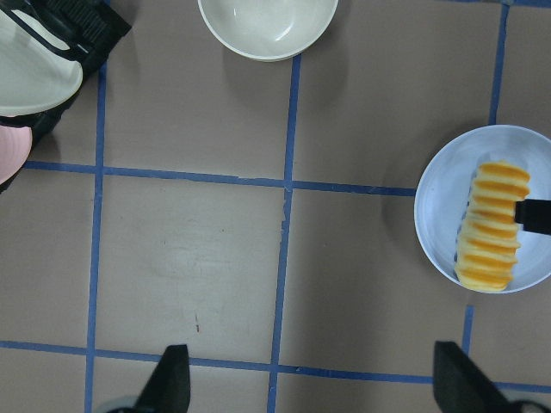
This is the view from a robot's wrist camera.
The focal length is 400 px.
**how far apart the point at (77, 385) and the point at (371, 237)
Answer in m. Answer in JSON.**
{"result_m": 0.431}

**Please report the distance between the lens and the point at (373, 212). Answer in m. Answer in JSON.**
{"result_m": 0.498}

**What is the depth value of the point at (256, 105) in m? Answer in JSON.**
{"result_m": 0.491}

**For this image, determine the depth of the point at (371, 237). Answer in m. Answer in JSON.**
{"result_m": 0.500}

